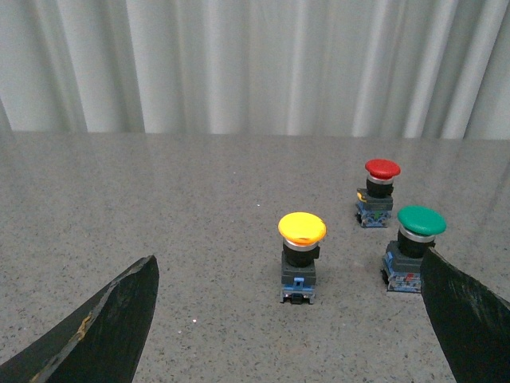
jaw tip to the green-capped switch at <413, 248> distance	21.4 centimetres
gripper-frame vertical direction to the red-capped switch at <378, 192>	down
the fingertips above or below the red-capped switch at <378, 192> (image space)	below
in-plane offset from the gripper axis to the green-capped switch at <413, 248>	right: 12.7 centimetres, then down: 10.5 centimetres
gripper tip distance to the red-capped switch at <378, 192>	29.3 centimetres
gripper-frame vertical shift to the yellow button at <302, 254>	down: 10.1 centimetres
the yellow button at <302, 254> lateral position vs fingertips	right: 3.0 centimetres
